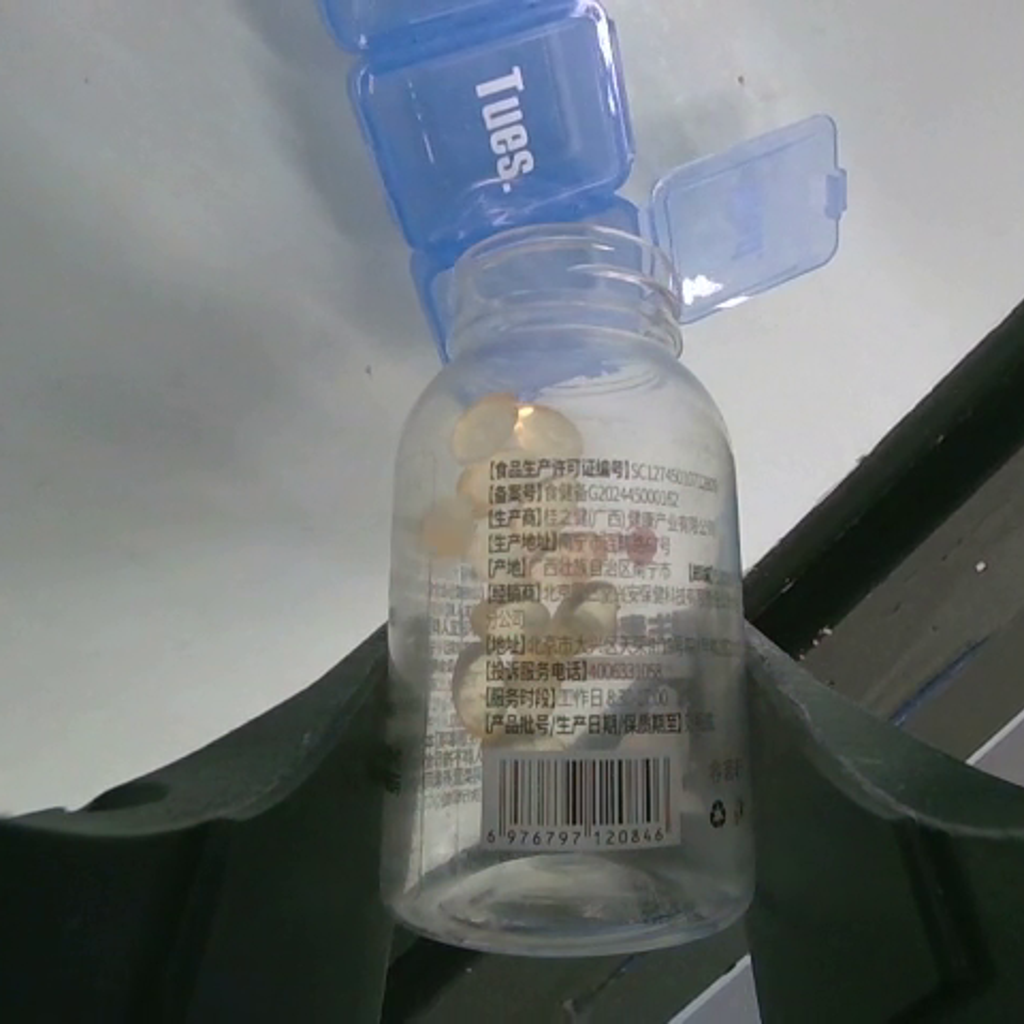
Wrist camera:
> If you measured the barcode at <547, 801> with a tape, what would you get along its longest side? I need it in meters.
Somewhere around 0.02 meters.
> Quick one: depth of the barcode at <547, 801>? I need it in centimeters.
Estimated at 10 centimeters.
